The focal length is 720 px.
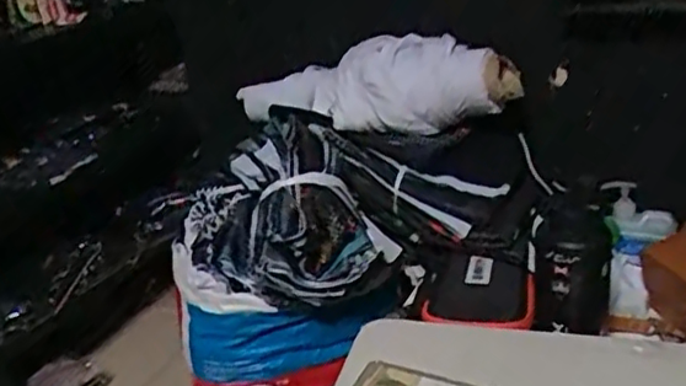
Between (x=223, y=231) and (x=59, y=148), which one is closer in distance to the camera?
(x=223, y=231)

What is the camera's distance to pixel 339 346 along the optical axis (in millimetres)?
1136

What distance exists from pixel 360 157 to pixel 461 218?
18.1cm

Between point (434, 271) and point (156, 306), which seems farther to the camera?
point (156, 306)

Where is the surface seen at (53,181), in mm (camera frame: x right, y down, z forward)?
(-763, -31, 1909)

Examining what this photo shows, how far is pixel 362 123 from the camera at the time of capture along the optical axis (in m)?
1.100

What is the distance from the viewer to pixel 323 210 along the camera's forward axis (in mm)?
1003

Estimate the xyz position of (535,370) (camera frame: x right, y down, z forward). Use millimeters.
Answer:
(229, 211, 860)

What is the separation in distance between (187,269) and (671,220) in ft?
2.406

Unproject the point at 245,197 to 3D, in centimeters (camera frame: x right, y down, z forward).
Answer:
(-15.3, 0.7, 113.6)

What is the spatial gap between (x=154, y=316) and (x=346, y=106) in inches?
48.22

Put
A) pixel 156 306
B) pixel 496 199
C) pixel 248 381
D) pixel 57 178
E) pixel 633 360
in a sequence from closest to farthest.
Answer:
pixel 633 360
pixel 496 199
pixel 248 381
pixel 57 178
pixel 156 306

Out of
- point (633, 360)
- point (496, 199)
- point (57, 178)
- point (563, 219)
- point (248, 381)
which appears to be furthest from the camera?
point (57, 178)

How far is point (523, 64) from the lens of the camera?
991 mm

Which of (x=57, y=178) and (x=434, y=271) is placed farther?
(x=57, y=178)

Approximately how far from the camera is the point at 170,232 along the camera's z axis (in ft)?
7.240

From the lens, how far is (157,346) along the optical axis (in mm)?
2030

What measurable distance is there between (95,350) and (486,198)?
146.1 cm

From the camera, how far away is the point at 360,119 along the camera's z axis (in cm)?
110.0

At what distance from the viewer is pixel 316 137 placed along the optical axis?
1.102m

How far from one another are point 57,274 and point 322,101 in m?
1.077

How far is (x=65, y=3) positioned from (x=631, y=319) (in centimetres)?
155.8

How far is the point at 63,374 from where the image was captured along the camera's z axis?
196.8 cm
